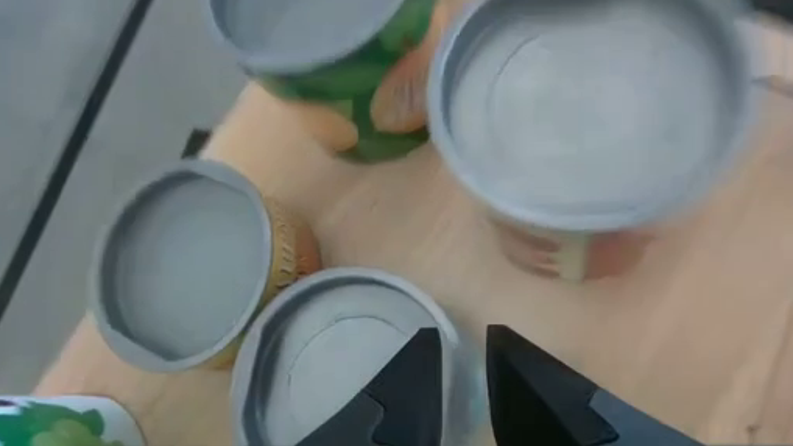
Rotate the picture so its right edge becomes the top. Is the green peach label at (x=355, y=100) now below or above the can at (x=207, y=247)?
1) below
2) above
2
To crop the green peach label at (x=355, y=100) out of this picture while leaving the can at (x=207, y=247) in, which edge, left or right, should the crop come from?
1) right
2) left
1
